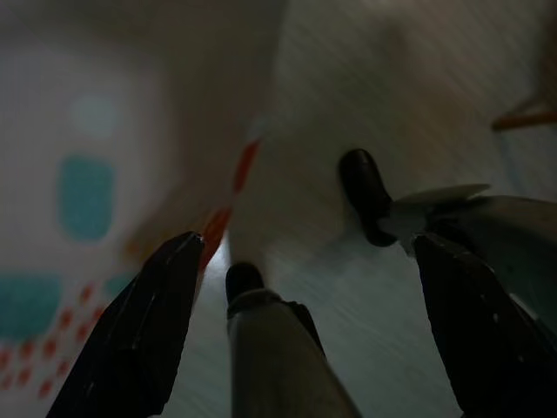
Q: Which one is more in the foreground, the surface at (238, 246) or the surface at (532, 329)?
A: the surface at (532, 329)
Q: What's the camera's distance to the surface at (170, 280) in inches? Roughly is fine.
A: 3 inches
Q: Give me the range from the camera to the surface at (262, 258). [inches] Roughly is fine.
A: 24 inches
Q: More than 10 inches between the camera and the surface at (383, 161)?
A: yes
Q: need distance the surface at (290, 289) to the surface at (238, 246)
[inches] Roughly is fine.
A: 5 inches
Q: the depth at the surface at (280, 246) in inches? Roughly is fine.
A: 24 inches
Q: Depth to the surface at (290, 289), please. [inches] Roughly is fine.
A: 25 inches
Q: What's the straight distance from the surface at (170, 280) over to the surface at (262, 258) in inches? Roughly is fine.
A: 21 inches
